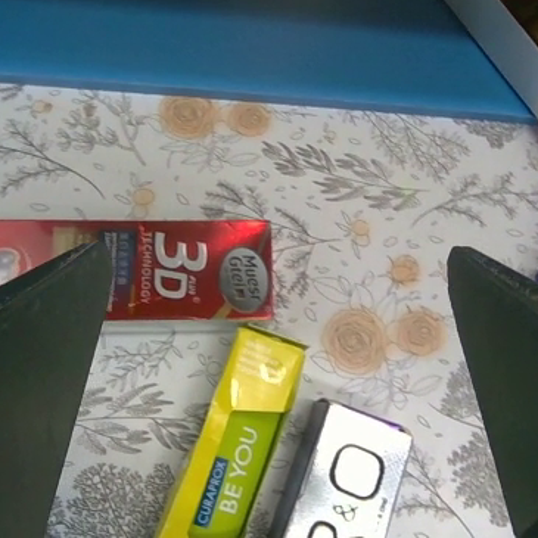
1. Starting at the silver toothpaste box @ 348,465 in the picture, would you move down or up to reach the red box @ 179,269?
Up
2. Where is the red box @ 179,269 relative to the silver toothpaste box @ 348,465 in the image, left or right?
Left
